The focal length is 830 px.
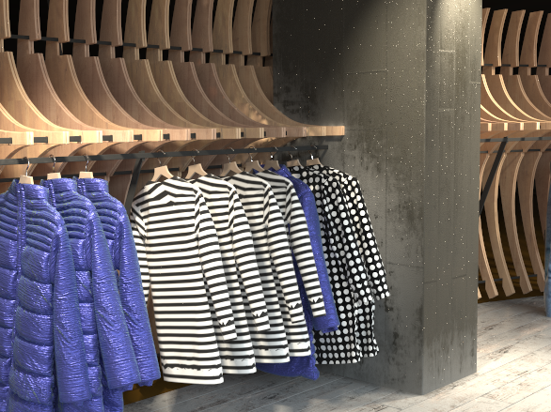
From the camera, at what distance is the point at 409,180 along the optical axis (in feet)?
15.9

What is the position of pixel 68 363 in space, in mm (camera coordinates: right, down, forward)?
(-871, 665, 3441)

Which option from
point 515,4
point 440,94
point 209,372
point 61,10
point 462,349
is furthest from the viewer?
point 515,4

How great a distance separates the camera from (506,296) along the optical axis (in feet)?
24.3

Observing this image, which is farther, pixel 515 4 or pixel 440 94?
pixel 515 4

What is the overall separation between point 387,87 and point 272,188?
939 mm

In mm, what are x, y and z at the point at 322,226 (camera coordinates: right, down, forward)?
(261, 118, 4788)

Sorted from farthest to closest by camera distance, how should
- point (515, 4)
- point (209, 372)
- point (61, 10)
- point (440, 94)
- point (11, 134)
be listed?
point (515, 4), point (440, 94), point (61, 10), point (209, 372), point (11, 134)

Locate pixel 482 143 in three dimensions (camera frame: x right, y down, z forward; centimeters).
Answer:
(168, -51, 701)

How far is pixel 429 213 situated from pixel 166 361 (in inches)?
67.9

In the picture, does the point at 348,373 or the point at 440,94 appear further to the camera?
the point at 348,373

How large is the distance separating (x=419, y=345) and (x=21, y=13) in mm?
2895

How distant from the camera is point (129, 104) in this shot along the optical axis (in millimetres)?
4666

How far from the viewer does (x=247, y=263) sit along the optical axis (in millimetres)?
4093

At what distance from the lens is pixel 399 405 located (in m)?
4.71

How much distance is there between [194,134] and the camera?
4326 mm

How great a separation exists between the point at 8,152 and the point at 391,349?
2512 mm

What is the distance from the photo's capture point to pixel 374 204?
5.01 metres

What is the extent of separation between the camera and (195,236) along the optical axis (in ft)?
13.2

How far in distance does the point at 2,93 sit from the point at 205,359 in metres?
1.72

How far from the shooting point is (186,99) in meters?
4.92

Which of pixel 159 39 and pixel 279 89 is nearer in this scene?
pixel 159 39

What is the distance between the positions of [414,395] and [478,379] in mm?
539
